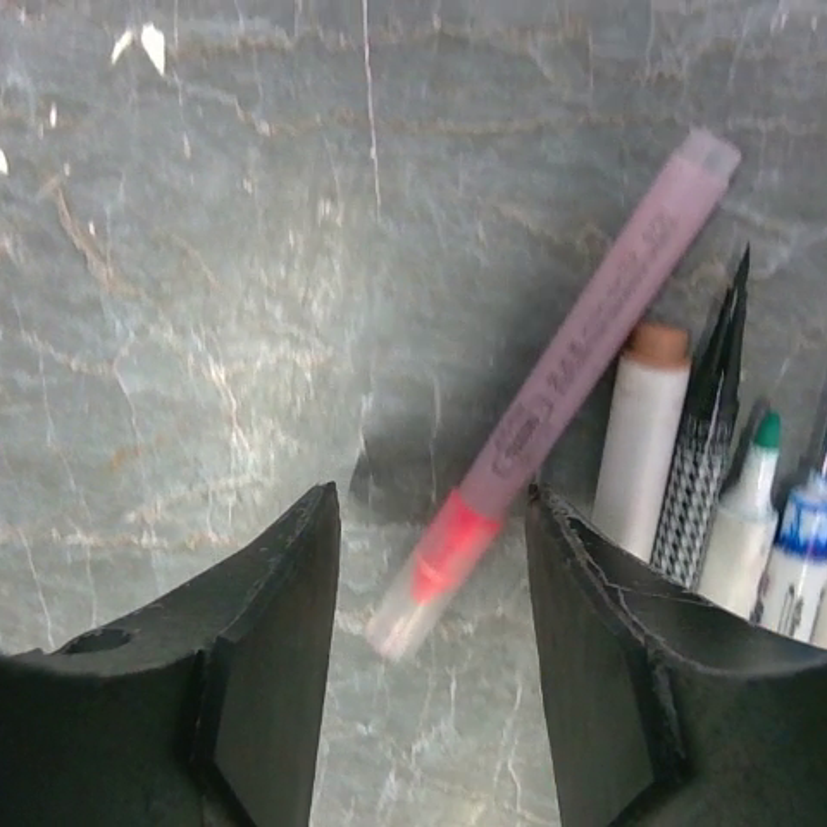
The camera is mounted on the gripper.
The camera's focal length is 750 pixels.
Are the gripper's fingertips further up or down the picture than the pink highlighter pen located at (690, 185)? down
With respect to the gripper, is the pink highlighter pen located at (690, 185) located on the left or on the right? right
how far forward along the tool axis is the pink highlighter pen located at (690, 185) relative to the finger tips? 0.033 metres
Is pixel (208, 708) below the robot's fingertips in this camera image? yes
